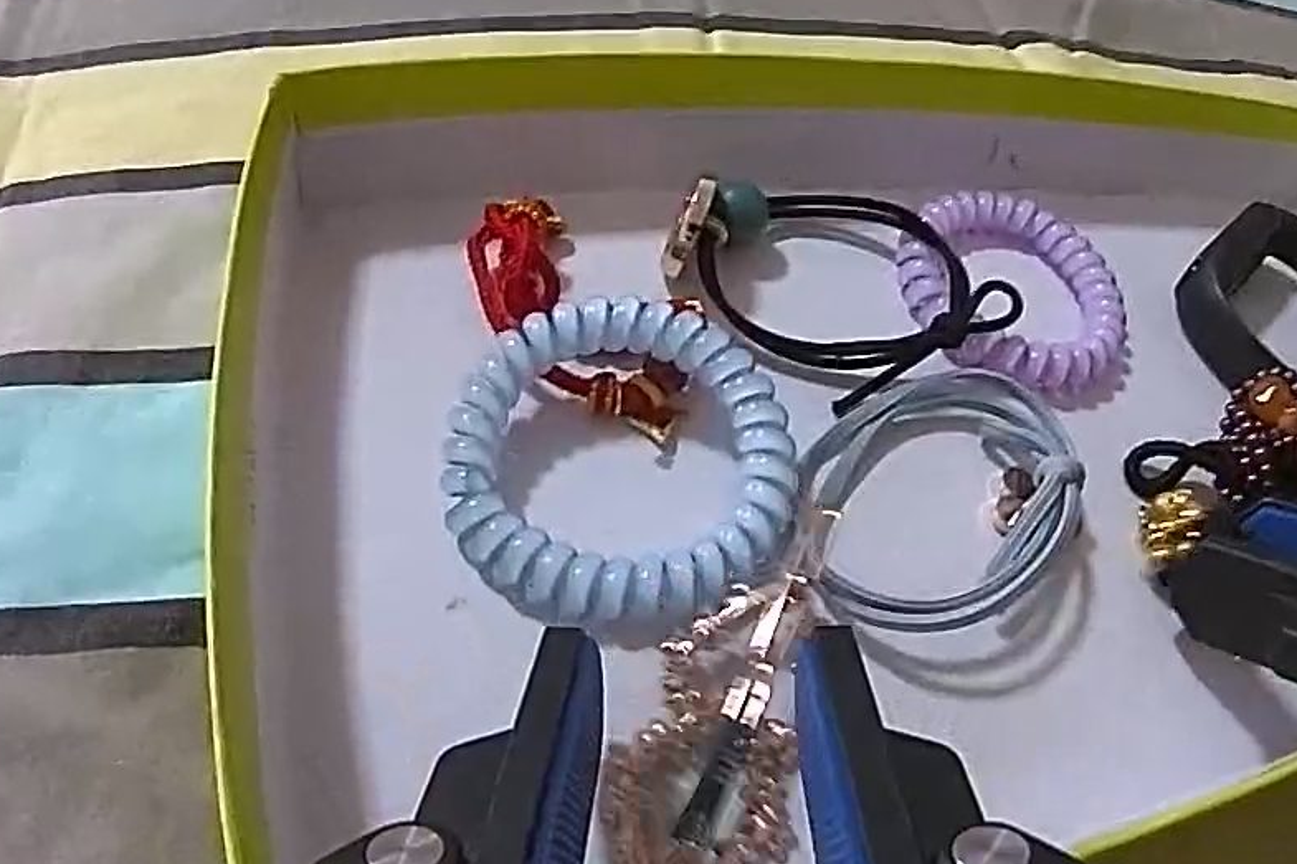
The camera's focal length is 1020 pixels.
Which direction, right or left, would a robot push the black wristband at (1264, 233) to get it to the light blue coil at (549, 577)?
Left.

So to get the black wristband to the light blue coil, are we moving it closer to the camera or farther from the camera?
Closer.

Is the light blue coil narrower than 2 centimetres or not?
No.

To get the black wristband to the light blue coil, which way does it have to go in the frame: down or up?
Down.

